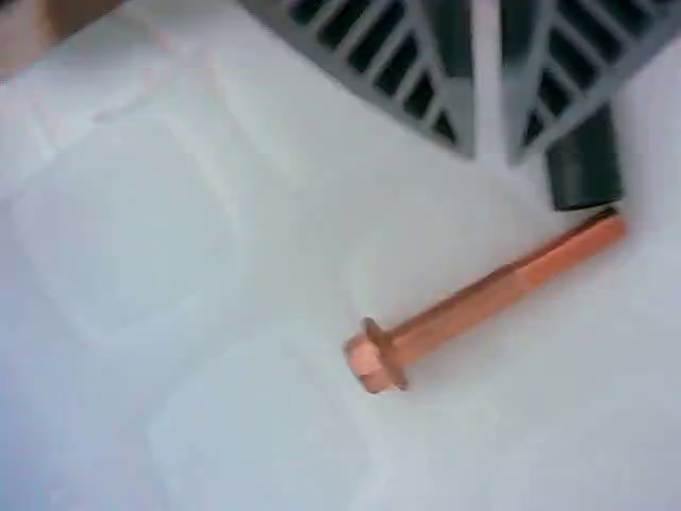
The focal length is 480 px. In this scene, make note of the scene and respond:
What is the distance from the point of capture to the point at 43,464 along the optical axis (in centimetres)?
24.9

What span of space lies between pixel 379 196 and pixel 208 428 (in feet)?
0.50

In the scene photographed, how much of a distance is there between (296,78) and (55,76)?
115 millimetres

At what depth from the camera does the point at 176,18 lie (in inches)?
9.25

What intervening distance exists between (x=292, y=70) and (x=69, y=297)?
0.520 feet

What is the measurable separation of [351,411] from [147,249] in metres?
0.14

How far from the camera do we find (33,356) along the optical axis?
24.3 cm

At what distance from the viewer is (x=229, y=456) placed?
258 millimetres

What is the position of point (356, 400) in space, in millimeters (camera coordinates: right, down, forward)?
(15, 82, 263)

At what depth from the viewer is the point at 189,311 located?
0.25 m

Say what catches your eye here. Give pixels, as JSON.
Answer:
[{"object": "sleeve", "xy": [581, 169]}]

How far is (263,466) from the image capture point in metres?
0.26

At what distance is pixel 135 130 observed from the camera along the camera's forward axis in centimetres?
23.9

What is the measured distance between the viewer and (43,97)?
23.2 cm

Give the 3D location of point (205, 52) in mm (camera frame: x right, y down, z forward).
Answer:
(-60, -96, 238)
